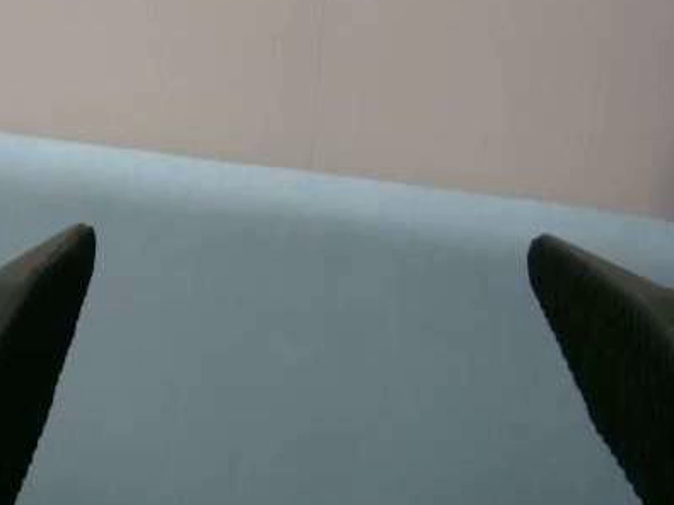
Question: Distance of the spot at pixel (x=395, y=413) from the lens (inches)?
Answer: Looks like 28.6 in.

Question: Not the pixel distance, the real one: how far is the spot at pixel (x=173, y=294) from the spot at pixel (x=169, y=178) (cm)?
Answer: That's roughly 11.0 cm.

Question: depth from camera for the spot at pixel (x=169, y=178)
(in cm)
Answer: The spot at pixel (x=169, y=178) sits about 66.7 cm away.

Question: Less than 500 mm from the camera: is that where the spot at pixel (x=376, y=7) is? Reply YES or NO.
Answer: NO

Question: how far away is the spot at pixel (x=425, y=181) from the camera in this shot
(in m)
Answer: About 0.829 m from the camera.

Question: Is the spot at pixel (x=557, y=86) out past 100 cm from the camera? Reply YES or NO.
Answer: NO

